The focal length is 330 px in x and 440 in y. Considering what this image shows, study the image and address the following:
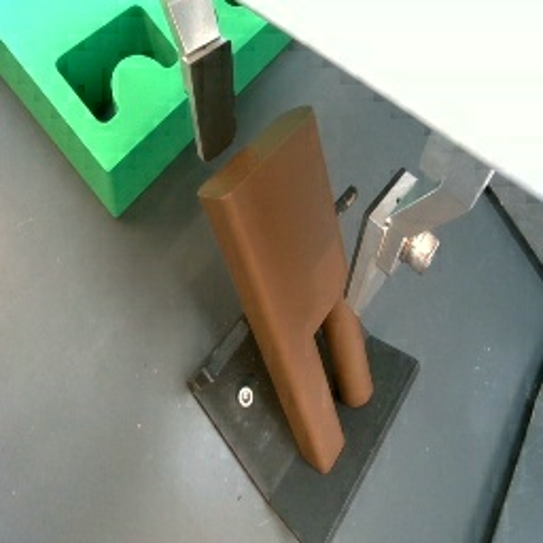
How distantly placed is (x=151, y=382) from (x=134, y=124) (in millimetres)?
118

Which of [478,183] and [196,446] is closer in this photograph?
[478,183]

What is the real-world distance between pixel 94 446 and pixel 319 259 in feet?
0.497

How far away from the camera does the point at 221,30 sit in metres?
0.223

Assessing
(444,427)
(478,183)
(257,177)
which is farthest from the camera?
(444,427)

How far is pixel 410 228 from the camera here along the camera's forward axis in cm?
10.3

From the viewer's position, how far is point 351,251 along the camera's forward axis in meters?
0.279

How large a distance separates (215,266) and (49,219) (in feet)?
0.354

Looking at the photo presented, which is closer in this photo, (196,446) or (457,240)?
(196,446)

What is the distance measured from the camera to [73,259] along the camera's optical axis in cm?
20.9

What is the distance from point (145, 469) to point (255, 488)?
0.228 feet

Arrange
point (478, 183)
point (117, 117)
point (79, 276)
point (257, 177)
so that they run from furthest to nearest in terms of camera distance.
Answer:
point (79, 276) > point (117, 117) > point (257, 177) > point (478, 183)

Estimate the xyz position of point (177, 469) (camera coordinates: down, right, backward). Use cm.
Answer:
(9.1, -5.4, -20.1)

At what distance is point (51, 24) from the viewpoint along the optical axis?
186 mm

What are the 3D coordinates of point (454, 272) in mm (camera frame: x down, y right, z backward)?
(1, 181, -313)

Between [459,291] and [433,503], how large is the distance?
14.3cm

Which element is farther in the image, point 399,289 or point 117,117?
point 399,289

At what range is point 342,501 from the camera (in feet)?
0.632

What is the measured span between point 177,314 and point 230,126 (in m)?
0.106

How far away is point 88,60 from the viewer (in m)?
0.201

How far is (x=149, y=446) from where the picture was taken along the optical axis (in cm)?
19.9

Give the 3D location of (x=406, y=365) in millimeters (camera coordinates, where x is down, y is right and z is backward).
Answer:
(50, 99, -232)

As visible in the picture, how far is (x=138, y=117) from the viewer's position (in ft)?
0.623
